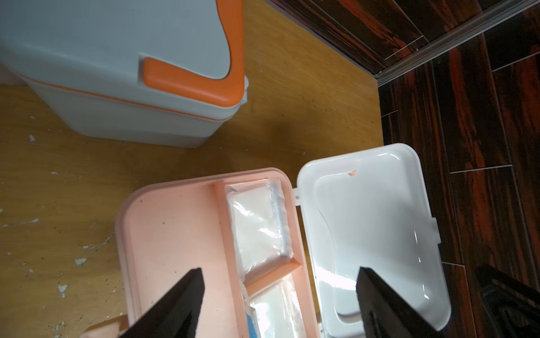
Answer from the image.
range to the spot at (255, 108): 14.3 in
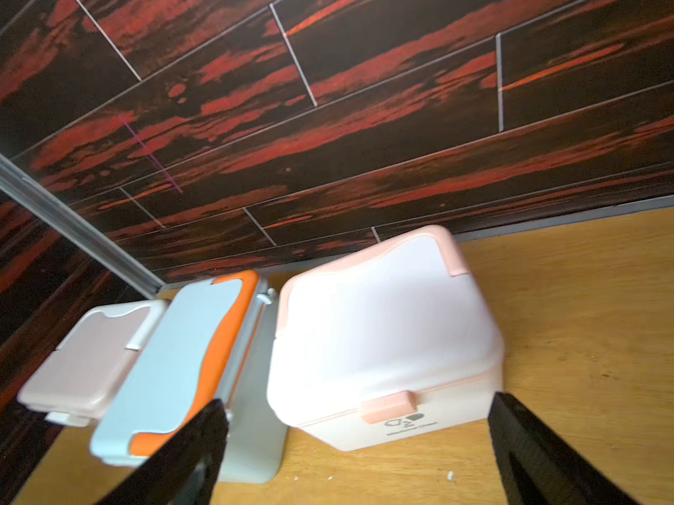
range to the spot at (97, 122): 19.1 in
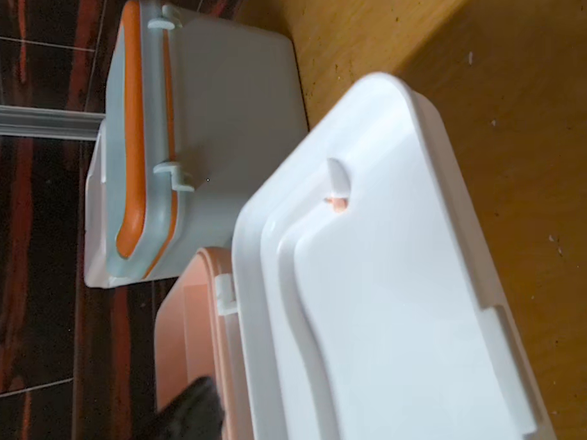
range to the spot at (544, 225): 8.1 in
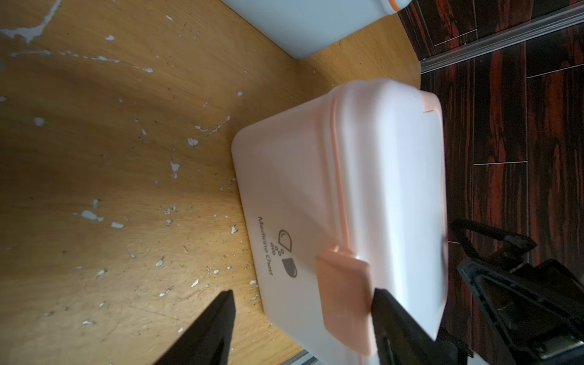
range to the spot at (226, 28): 7.9 in
